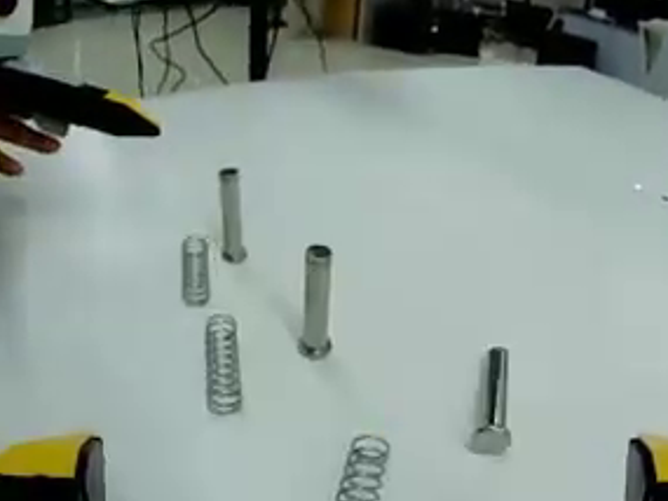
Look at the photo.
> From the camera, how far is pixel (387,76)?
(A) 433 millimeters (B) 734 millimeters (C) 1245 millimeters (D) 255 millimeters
B
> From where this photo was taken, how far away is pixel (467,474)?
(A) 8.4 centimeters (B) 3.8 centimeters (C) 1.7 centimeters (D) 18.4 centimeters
D
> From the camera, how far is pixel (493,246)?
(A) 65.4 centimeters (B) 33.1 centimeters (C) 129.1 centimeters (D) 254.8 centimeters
B
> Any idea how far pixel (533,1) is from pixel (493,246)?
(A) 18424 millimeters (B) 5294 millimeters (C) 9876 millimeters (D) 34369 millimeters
B
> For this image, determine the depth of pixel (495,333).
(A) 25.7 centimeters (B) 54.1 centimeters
A
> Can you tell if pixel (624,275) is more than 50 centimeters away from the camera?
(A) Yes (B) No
B
